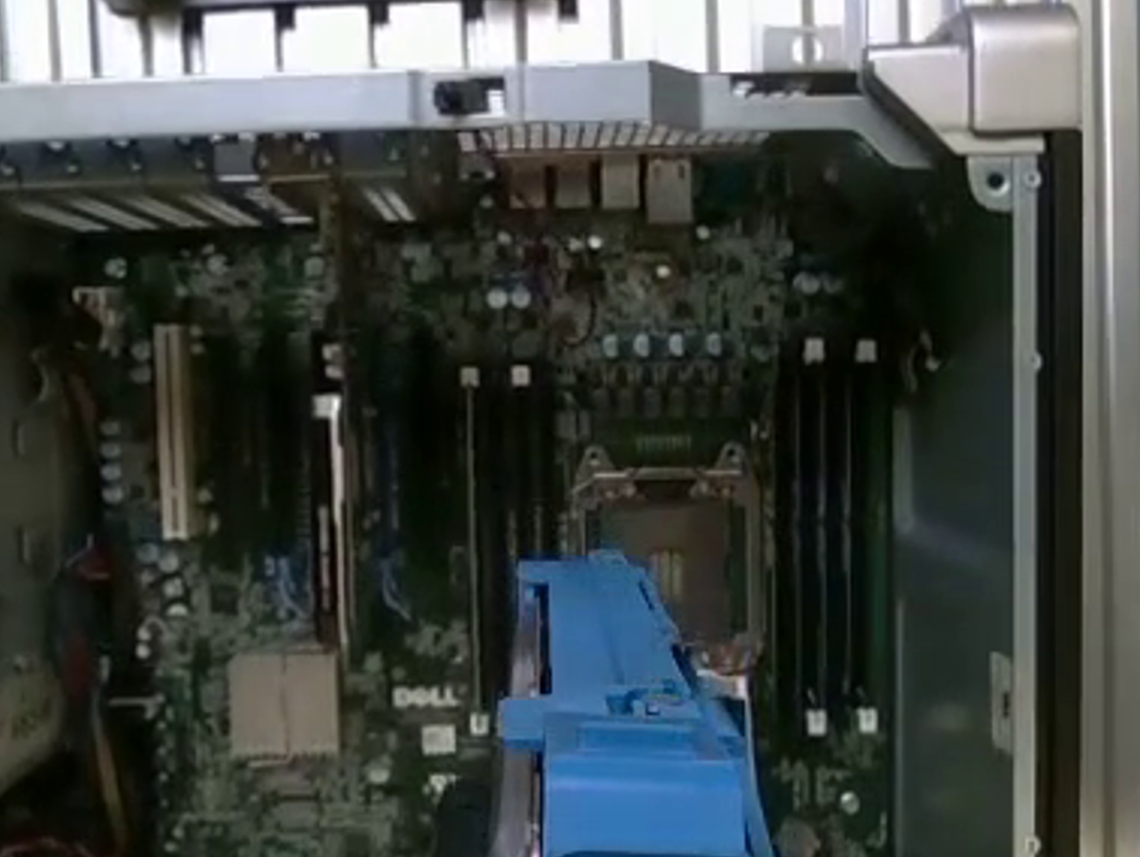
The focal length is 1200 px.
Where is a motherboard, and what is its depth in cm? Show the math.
Pixel: (586, 426)
Endpoints: (101, 536), (888, 514)
Apparent span = √((888 - 101)² + (536 - 514)²) = 787 px
Real span ≈ 32.5 cm
Distance = focal length × real span / apparent span = 1200 × 32.5 / 787 = 49.6 cm
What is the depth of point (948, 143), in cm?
33.3
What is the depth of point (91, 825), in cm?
46.0
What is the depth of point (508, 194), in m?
0.469
